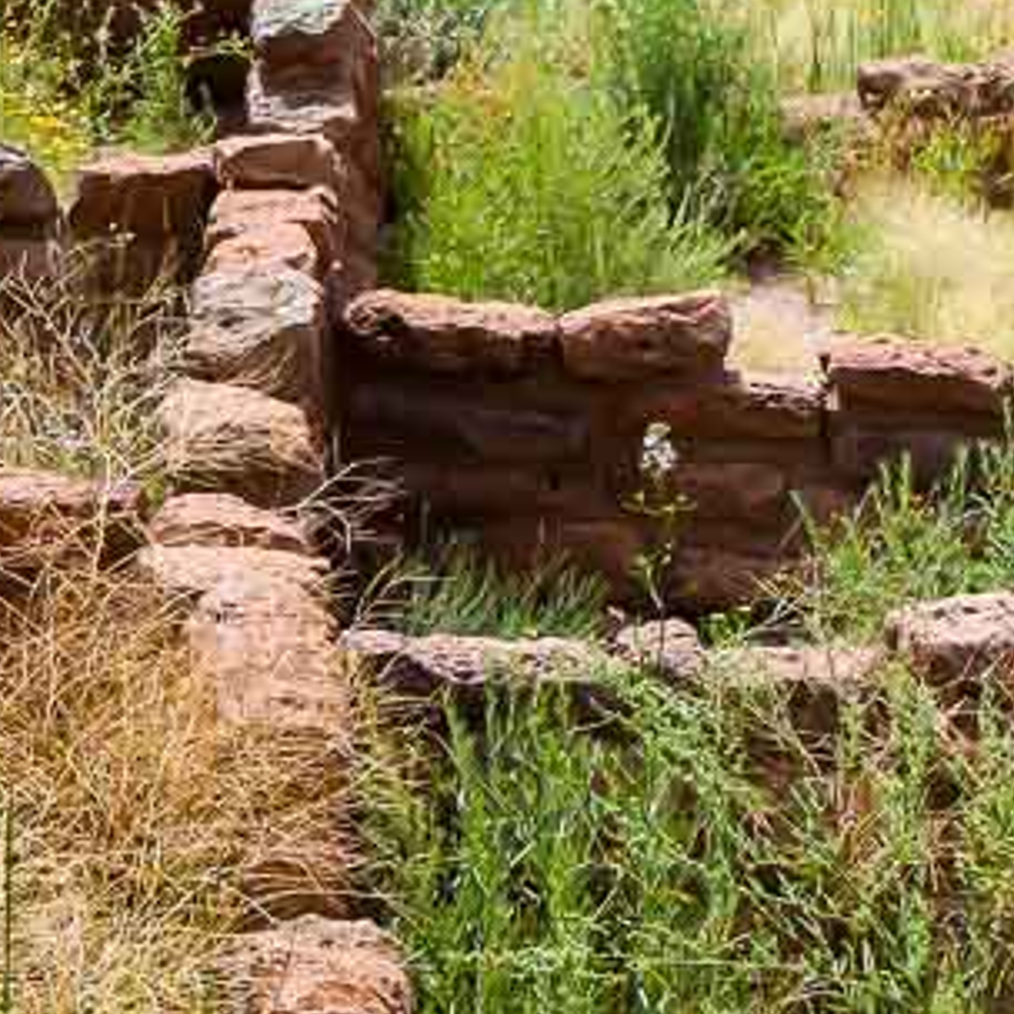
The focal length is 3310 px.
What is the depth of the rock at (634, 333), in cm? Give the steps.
Endpoints: (558, 345), (732, 333)
Actual span ≈ 36.2 cm
Span in pixels = √((732 − 558)² + (345 − 333)²) = 174 px
Distance from the camera = focal length × actual span ÷ span in pixels = 3310 × 36.2 ÷ 174 = 688.6 cm
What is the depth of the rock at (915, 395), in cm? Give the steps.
Endpoints: (822, 377), (1010, 395)
Actual span ≈ 38.3 cm
Span in pixels = √((1010 − 822)² + (395 − 377)²) = 189 px
Distance from the camera = focal length × actual span ÷ span in pixels = 3310 × 38.3 ÷ 189 = 670.8 cm
